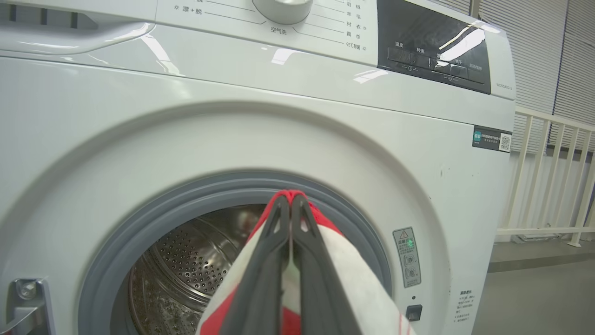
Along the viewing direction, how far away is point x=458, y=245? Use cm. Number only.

25.8

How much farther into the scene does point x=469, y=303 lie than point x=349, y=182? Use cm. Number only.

4.1

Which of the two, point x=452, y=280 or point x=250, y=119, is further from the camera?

point x=452, y=280

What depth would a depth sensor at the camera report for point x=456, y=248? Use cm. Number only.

25.9

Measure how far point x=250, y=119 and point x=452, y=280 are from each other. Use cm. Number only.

29.7

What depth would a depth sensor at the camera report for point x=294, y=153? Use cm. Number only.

21.5

